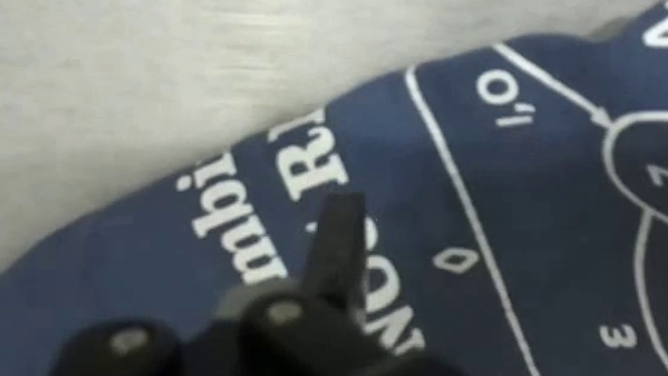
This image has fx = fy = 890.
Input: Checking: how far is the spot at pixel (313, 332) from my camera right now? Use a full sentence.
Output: The spot at pixel (313, 332) sits 4.5 in from the camera.
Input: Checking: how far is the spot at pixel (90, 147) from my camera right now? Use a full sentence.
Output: The spot at pixel (90, 147) sits 8.6 in from the camera.
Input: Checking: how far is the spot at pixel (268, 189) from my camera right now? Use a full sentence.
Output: The spot at pixel (268, 189) sits 7.6 in from the camera.
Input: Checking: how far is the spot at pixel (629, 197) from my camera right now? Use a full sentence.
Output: The spot at pixel (629, 197) sits 6.8 in from the camera.
